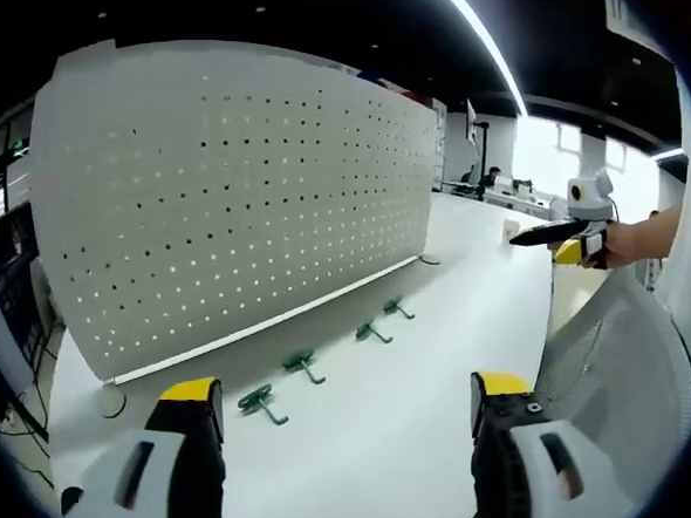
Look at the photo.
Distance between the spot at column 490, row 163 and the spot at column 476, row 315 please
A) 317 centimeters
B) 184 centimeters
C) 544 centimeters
C
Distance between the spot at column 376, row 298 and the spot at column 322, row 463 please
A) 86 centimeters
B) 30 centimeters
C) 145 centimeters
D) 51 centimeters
B
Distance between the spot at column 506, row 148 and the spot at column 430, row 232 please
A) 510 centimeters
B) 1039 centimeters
A
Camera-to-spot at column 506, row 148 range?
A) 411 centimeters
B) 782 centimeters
A
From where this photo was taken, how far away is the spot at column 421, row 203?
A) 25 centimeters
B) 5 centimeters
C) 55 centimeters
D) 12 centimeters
C
